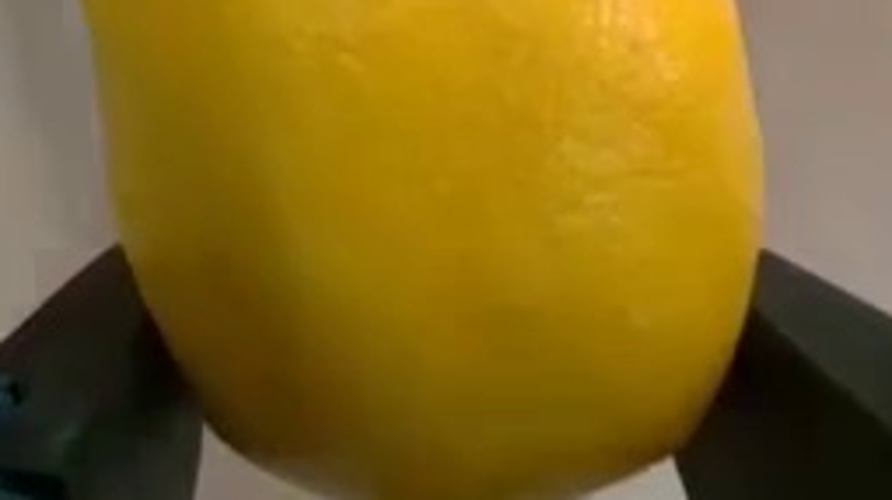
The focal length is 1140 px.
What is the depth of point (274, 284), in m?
0.07
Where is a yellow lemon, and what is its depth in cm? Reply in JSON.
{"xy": [418, 113], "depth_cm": 7.0}
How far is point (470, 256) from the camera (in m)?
0.07
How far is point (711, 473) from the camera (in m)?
0.09
